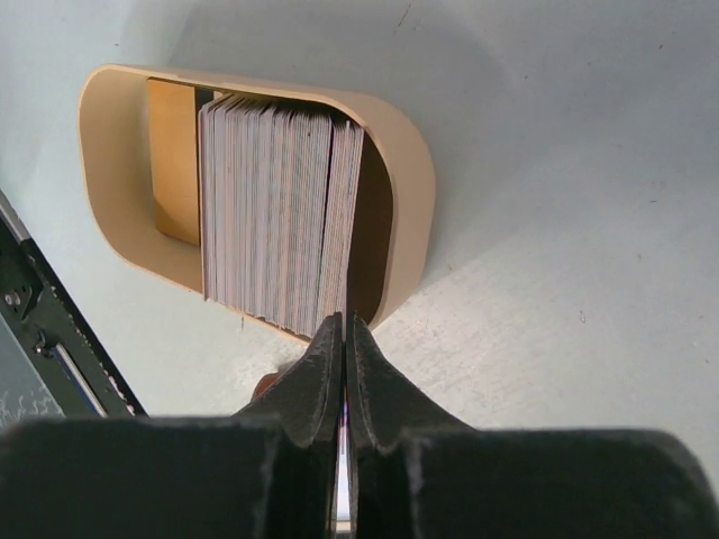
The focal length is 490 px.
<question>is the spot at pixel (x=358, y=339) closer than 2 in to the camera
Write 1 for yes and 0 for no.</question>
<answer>0</answer>
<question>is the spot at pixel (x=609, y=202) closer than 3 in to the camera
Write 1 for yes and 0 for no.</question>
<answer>0</answer>
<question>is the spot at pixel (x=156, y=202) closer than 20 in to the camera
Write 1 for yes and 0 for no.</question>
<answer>1</answer>
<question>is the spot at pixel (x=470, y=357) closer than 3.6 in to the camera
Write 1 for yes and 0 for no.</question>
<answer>0</answer>
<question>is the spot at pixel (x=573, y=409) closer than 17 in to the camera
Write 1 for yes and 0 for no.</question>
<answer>1</answer>
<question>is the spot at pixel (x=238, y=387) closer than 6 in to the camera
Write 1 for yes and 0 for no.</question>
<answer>0</answer>
